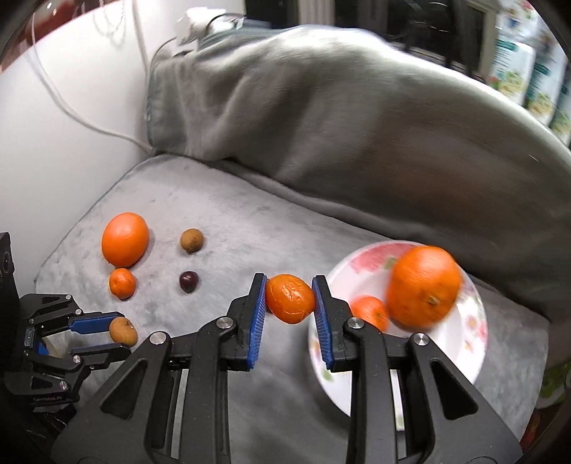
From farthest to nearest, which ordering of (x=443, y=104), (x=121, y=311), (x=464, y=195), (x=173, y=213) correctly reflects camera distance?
1. (x=173, y=213)
2. (x=121, y=311)
3. (x=464, y=195)
4. (x=443, y=104)

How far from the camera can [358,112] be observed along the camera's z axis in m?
0.165

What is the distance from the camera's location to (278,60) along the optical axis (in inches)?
6.85

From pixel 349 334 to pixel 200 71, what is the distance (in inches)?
11.96

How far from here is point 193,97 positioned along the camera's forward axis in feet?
0.884

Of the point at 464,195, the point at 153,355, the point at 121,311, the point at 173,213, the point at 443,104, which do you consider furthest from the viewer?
the point at 173,213

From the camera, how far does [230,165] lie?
13.22 inches

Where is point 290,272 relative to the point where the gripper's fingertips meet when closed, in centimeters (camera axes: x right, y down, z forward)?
(0.3, 1.1, 9.5)

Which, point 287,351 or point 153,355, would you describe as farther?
point 287,351

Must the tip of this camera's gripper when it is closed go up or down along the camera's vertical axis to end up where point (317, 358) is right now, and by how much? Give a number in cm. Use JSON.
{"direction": "down", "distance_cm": 6.3}

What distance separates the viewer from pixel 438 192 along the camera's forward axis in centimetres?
17.2

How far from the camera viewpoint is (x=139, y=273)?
0.228 m

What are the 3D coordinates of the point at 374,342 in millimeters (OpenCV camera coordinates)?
(31, 41, 65)

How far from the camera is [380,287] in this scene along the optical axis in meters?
0.196

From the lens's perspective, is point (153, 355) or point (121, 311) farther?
point (121, 311)

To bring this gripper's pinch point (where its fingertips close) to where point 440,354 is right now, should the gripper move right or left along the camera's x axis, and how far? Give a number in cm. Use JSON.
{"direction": "right", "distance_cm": 5.3}

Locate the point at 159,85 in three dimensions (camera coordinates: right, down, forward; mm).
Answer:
(-233, -257, 292)

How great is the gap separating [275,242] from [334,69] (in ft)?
0.628

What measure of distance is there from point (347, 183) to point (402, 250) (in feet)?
0.305

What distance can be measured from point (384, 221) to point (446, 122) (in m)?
0.140

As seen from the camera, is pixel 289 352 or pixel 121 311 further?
pixel 121 311

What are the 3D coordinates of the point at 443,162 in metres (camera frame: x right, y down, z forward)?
(0.136, -0.055, 0.150)

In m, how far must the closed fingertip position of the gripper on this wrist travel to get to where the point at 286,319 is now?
0.027

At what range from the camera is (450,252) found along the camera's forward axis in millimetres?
205

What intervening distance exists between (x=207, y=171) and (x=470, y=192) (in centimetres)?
36.7

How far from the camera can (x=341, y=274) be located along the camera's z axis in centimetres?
18.9

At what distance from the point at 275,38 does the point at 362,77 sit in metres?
0.112
